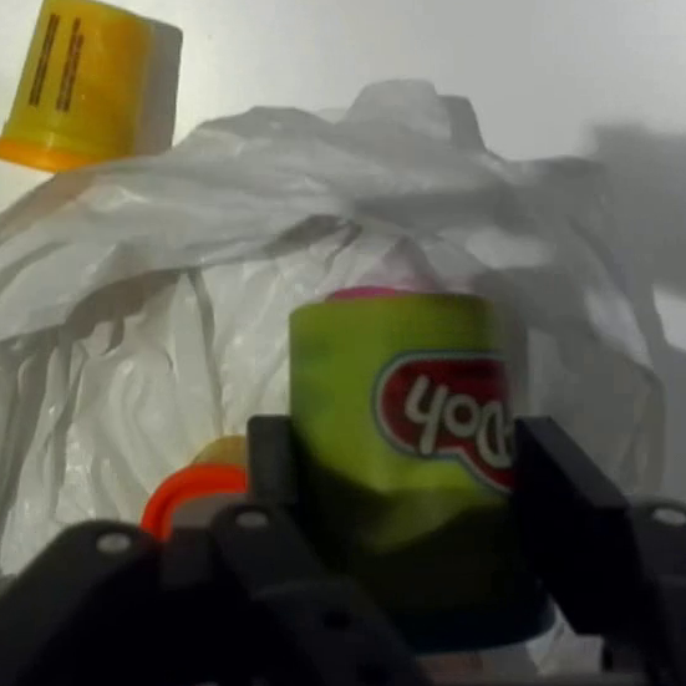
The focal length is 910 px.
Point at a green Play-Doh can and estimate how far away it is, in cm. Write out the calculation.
Position in the image: (392, 376)
Endpoints: (378, 290), (440, 650)
Span in the image = √((440 − 378)² + (650 − 290)²) = 365 px
True span ≈ 6.0 cm
Distance from the camera = focal length × true span / span in the image = 910 × 6.0 / 365 = 15.0 cm
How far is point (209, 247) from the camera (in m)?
0.275
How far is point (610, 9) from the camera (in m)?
0.298
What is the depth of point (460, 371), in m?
0.156
